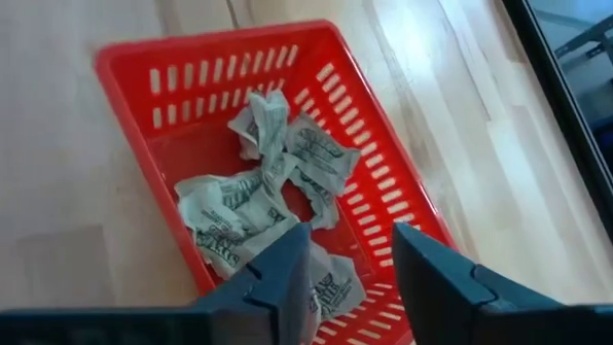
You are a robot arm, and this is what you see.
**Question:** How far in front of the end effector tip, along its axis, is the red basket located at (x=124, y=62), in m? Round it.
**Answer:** 0.03 m

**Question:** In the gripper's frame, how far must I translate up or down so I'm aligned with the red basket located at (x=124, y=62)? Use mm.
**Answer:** up by 55 mm

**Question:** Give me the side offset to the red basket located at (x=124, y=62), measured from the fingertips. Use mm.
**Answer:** left by 85 mm

